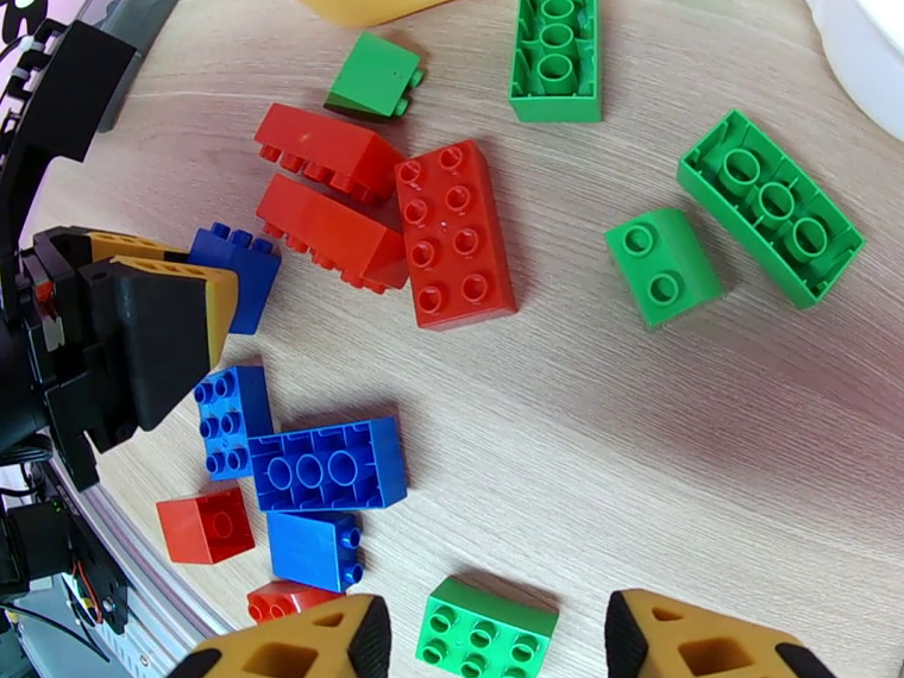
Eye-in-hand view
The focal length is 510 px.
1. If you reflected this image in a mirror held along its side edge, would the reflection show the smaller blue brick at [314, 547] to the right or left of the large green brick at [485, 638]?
right
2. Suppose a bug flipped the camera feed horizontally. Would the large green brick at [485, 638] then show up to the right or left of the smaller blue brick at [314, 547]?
left
